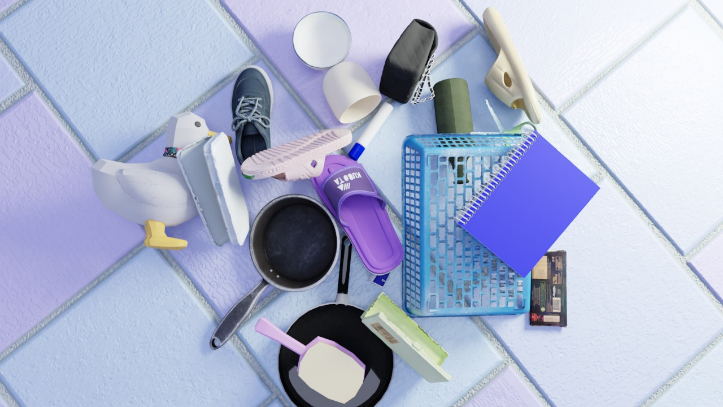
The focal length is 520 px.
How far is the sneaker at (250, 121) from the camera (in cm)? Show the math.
Opposite edges: (252, 65), (252, 155)
Real size across the line of sight ≈ 17.8 cm
Apparent size = 155 - 65 = 90 px
Depth = focal length * real size / apparent size = 520 * 17.8 / 90 = 102.8 cm
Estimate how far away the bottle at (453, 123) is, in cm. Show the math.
Opposite edges: (448, 78), (461, 183)
Real size across the line of sight ≈ 21.2 cm
Apparent size = sqrt((461 - 448)^2 + (183 - 78)^2) = 106 px
Depth = focal length * real size / apparent size = 520 * 21.2 / 106 = 104.0 cm
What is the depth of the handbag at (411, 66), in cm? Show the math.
Opposite edges: (427, 22), (389, 98)
Real size across the line of sight ≈ 16.6 cm
Apparent size = sqrt((427 - 389)^2 + (98 - 22)^2) = 85 px
Depth = focal length * real size / apparent size = 520 * 16.6 / 85 = 101.6 cm
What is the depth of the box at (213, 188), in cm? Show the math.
Opposite edges: (201, 139), (241, 245)
Real size across the line of sight ≈ 21.1 cm
Apparent size = sqrt((241 - 201)^2 + (245 - 139)^2) = 113 px
Depth = focal length * real size / apparent size = 520 * 21.1 / 113 = 97.1 cm
